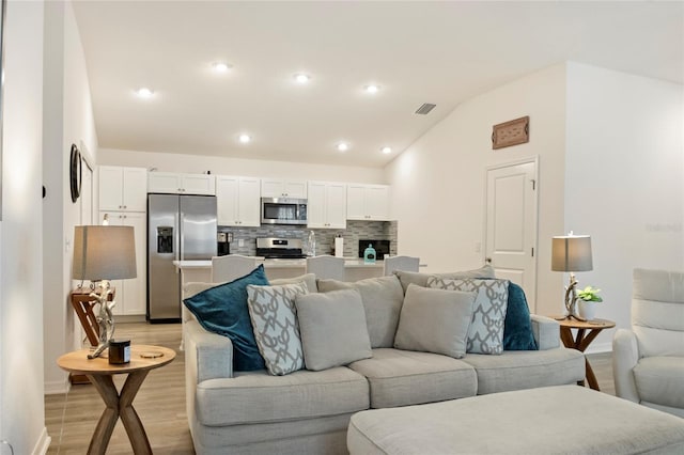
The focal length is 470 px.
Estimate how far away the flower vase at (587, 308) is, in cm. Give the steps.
Edge pixels: (588, 300), (588, 321)
Real size ≈ 15.2 cm
Size in pixels = 321 - 300 = 21 px
Depth = focal length × real size / size in pixels = 470 × 15.2 / 21 = 340.2 cm
